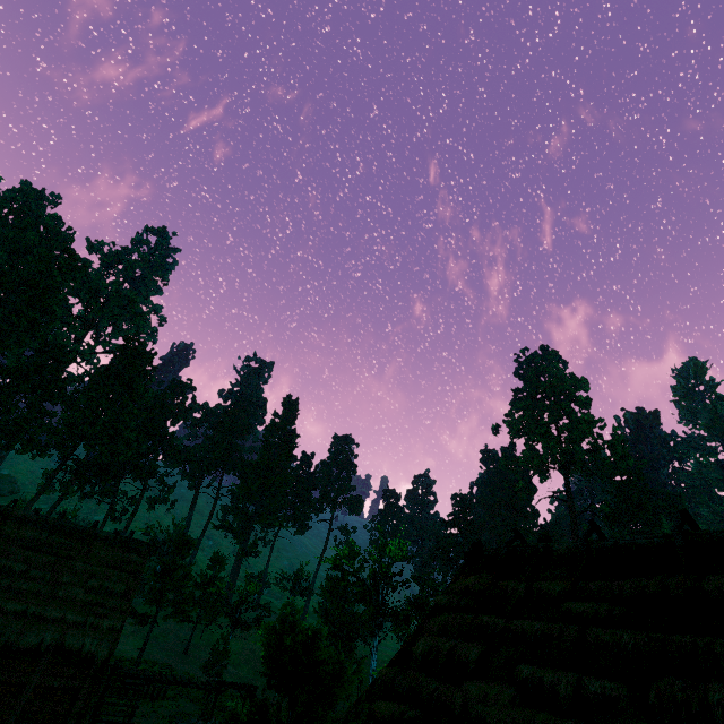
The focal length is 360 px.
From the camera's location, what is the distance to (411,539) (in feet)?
225

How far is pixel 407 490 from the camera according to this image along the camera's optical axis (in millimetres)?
74125

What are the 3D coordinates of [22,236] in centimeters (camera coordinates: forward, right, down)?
(5388, -5059, -1860)

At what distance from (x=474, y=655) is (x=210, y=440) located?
193 feet

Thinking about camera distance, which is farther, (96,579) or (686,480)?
(686,480)

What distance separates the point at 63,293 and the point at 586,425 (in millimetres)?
81183

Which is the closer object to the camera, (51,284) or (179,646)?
(179,646)

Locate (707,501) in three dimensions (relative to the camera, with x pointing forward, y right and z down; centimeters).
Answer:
(6900, 6587, 2663)

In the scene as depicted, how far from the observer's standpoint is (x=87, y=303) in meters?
55.9

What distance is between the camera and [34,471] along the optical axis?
2899 inches

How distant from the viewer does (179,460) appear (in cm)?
5075

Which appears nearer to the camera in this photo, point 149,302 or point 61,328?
point 61,328

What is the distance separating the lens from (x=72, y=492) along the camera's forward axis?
139 ft

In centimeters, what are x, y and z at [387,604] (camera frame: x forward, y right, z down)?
(3167, 223, 2123)

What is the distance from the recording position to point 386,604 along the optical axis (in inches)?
1248

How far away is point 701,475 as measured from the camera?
7056 cm

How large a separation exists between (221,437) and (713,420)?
96.8 metres

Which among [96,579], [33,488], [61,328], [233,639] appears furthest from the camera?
[33,488]

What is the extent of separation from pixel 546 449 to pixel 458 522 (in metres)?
18.2

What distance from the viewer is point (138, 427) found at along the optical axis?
165ft

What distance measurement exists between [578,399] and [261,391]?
57.8 metres

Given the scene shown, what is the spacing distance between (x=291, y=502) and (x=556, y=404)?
47008mm

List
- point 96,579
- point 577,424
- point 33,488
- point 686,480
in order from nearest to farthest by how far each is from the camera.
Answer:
point 96,579
point 577,424
point 33,488
point 686,480
